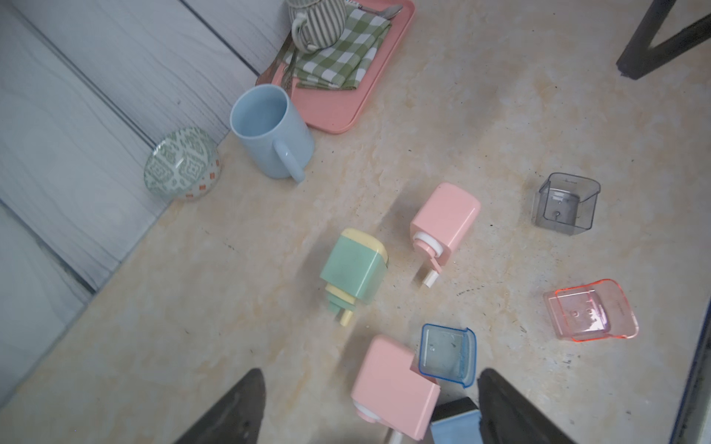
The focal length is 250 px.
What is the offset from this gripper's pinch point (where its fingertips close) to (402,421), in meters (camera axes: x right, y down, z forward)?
(0.034, 0.105, 0.126)

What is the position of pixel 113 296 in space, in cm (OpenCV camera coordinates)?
(-38.7, 8.7, 38.3)

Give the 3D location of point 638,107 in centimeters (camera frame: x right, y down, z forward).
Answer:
(37.6, -16.6, 34.2)

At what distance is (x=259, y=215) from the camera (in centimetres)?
38.5

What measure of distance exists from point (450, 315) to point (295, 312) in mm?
195

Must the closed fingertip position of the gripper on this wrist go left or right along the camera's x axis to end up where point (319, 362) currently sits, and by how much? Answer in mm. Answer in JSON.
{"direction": "left", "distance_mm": 55}

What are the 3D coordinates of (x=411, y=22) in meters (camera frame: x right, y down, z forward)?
(0.088, -0.373, 0.465)

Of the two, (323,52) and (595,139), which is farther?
(323,52)

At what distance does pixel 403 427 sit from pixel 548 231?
27.0 centimetres

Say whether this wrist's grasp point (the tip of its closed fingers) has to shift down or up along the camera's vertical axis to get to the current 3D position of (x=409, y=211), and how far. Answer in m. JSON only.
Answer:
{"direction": "up", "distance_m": 0.081}

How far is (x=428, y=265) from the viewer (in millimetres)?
316

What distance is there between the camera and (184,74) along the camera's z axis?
0.374 metres

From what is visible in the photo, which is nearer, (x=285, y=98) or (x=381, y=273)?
(x=381, y=273)

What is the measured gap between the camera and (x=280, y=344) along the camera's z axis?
0.317m

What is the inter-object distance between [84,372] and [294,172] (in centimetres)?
39.6

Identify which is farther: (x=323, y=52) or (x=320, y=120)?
(x=323, y=52)

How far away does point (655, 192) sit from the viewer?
304 millimetres

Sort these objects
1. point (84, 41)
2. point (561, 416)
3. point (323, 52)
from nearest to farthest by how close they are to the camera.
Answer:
point (561, 416) < point (84, 41) < point (323, 52)

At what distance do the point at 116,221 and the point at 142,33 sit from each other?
0.246m

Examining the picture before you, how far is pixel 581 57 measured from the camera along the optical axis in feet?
1.251

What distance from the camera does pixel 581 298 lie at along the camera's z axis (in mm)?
279

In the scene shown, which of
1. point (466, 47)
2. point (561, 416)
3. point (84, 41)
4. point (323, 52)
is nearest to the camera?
point (561, 416)

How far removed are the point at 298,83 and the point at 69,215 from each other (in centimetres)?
37.8

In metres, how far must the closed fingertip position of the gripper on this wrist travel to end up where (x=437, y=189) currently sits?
0.213

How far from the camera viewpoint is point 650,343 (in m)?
0.257

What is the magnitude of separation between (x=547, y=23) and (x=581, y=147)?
230 mm

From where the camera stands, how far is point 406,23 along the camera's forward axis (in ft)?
1.490
